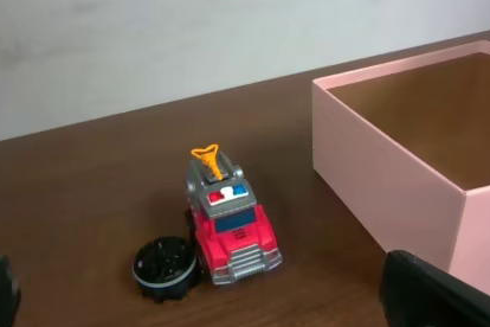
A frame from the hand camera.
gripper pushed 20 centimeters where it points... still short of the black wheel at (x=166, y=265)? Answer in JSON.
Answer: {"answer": false}
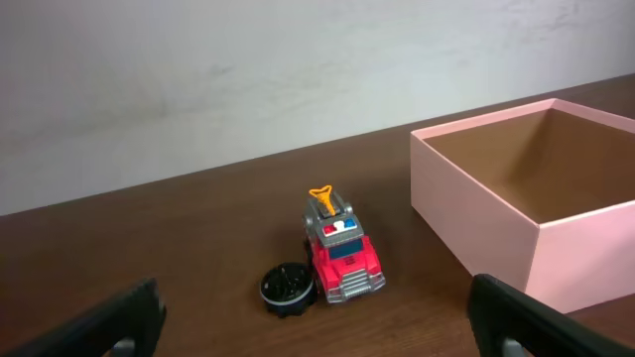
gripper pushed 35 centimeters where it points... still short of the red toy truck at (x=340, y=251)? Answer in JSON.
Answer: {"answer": false}
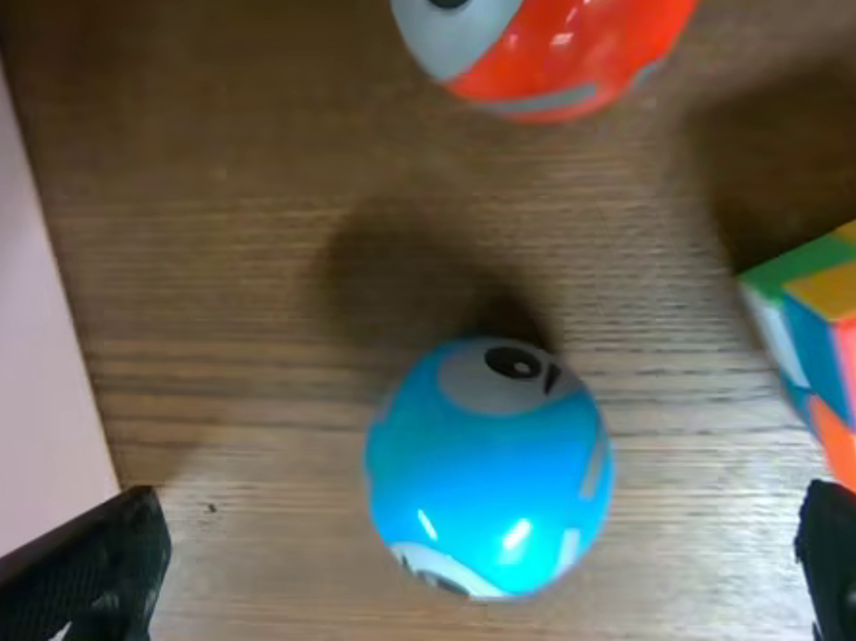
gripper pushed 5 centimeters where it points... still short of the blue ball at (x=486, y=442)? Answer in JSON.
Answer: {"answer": false}
